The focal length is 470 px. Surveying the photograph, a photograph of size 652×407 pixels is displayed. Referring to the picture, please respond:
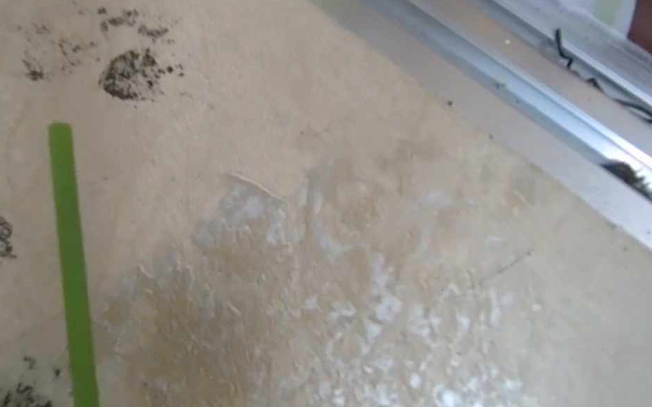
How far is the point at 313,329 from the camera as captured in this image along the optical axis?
12.8 cm

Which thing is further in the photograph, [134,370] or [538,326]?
[538,326]

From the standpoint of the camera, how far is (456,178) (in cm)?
14.1

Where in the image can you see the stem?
[71,293]

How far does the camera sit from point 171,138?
128 millimetres

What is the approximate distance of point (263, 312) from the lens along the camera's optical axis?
0.414ft

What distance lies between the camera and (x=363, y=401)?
12.8cm

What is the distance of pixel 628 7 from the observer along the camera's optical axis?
199 mm

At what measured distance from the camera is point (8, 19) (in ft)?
0.406

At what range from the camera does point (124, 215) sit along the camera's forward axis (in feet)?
0.402

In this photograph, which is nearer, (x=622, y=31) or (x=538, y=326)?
(x=538, y=326)

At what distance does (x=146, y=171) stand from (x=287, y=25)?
0.188 ft

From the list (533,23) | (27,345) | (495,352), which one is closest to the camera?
(27,345)

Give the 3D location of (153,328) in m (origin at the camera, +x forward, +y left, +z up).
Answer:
(0.120, 0.046, -0.031)

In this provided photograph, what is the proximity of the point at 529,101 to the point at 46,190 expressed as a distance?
14.9 centimetres

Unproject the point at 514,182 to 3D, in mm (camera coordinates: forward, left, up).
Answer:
(144, -47, 5)

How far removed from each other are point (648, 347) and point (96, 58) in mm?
162
